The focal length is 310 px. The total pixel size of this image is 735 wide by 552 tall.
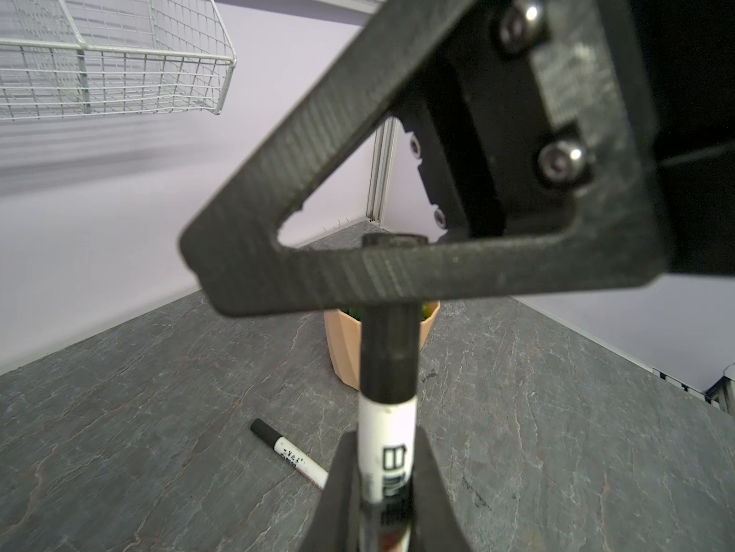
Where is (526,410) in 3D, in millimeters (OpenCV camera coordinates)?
(206, 161, 396)

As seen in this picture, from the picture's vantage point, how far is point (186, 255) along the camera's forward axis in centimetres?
5.1

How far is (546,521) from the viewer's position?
0.300 m

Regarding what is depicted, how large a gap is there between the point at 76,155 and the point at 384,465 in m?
0.470

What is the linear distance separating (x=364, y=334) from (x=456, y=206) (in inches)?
1.58

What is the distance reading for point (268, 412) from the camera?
355mm

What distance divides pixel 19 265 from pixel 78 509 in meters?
0.254

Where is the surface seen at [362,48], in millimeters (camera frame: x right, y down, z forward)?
(-1, -33, 47)

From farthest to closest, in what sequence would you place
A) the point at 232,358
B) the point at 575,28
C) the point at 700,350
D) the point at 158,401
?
the point at 700,350, the point at 232,358, the point at 158,401, the point at 575,28

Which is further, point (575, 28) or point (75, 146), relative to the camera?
point (75, 146)

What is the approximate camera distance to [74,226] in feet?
1.234

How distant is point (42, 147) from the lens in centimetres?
33.6

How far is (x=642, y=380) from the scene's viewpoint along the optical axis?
18.03 inches

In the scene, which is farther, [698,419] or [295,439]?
[698,419]

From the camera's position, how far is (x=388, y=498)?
0.068 metres

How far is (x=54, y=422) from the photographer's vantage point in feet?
1.057

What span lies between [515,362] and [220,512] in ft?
1.315
